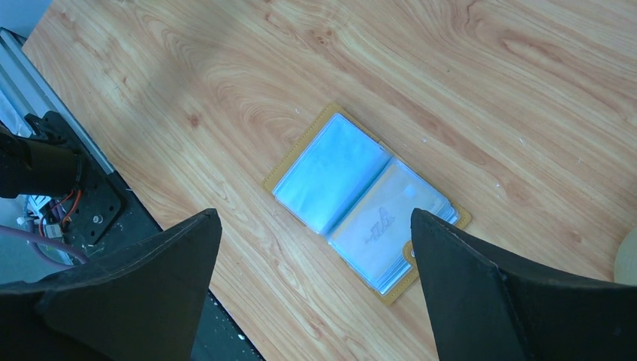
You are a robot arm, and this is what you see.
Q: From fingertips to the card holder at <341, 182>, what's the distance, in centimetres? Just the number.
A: 13.8
